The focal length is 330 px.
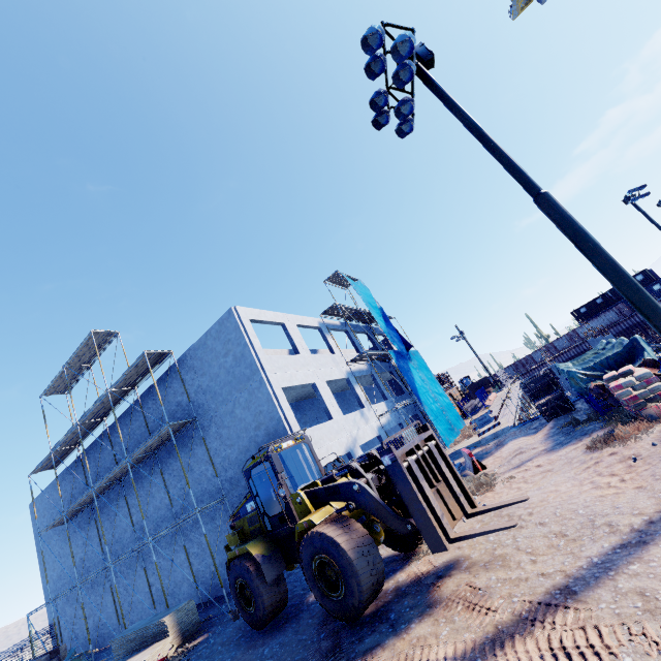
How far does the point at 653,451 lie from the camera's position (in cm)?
708

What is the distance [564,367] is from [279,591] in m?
12.9

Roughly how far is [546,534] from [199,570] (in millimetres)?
17071

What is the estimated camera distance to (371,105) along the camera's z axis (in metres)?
9.80

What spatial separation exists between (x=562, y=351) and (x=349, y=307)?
52.4 m

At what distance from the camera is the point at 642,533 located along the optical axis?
198 inches

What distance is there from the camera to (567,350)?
184 feet

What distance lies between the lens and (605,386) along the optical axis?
401 inches

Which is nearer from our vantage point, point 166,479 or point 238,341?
point 238,341

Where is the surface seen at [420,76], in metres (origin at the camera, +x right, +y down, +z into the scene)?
(2.41, -6.77, 8.82)

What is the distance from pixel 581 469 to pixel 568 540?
3.23m

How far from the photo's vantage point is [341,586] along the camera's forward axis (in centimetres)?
705

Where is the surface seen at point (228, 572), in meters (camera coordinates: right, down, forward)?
(-3.14, 7.48, 10.20)

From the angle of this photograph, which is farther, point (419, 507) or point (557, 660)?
point (419, 507)

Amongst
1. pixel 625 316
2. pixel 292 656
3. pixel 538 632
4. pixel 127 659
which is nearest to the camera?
pixel 538 632

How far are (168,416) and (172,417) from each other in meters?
0.39

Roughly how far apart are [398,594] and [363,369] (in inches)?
674

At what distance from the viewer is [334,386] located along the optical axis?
24.6 meters

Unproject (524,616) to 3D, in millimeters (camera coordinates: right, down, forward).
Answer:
(2758, 4067, 4707)

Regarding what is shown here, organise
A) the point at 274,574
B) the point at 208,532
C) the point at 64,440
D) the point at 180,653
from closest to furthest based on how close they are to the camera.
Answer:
1. the point at 274,574
2. the point at 180,653
3. the point at 208,532
4. the point at 64,440

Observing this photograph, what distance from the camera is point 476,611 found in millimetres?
5289

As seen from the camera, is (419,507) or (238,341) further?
(238,341)

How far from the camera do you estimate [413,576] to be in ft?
25.1
